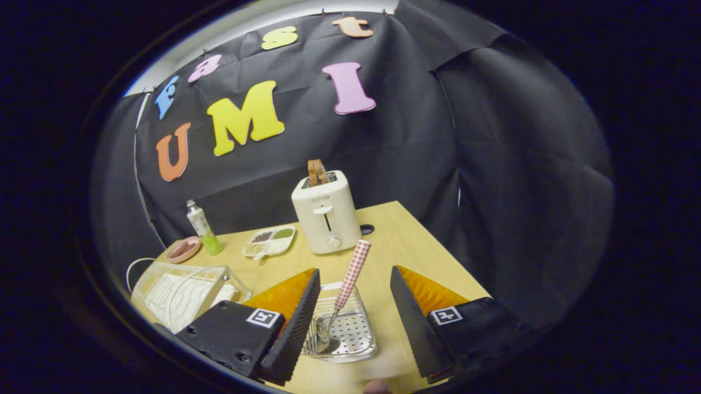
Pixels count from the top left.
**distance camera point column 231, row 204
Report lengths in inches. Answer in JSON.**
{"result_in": 24.7}

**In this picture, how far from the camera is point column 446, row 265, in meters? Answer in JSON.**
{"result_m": 0.280}

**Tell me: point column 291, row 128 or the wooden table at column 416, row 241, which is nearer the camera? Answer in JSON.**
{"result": "wooden table at column 416, row 241"}

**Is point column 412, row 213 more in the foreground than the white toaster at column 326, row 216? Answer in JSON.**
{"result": false}

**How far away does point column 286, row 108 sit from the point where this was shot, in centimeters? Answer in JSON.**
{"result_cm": 56.3}

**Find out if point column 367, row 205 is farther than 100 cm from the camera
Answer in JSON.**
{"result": false}

